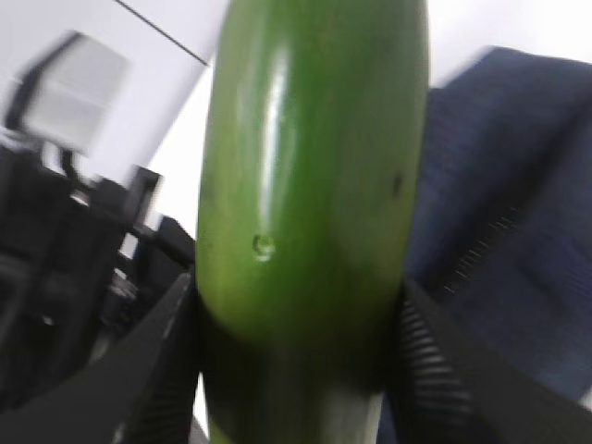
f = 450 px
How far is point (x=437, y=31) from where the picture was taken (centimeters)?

44.6 centimeters

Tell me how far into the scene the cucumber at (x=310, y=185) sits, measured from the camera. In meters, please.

0.079 meters

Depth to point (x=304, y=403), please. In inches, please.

3.6 inches

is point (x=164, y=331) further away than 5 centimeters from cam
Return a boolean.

True

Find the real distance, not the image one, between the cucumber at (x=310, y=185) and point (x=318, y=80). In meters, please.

0.018 meters

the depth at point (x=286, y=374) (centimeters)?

9.0 centimeters

